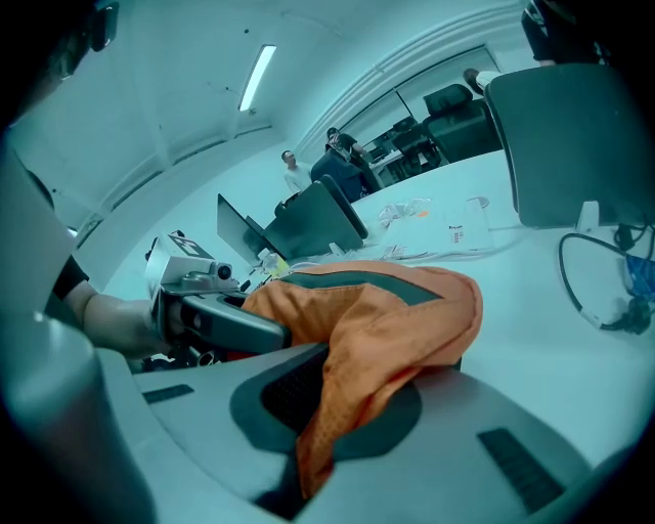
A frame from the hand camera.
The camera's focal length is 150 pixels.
From this vantage point, how far off is the spot at (434, 222)?
~341 mm
From this vantage point, how far off is the spot at (216, 354)?
~133 mm
From this vantage point, how far off is the spot at (419, 250)?
~311 mm
From this vantage point, how far off is the spot at (430, 140)?
~1546 mm
From this vantage point, how far off is the spot at (411, 266)?
~305 mm
From this vantage point, how far off is the spot at (199, 163)?
~2098 mm
Compute the depth of the spot at (214, 155) in camera coordinates.
~2242 mm
In the actual world, the spot at (434, 222) is how far from the spot at (430, 140)?
~2283 mm
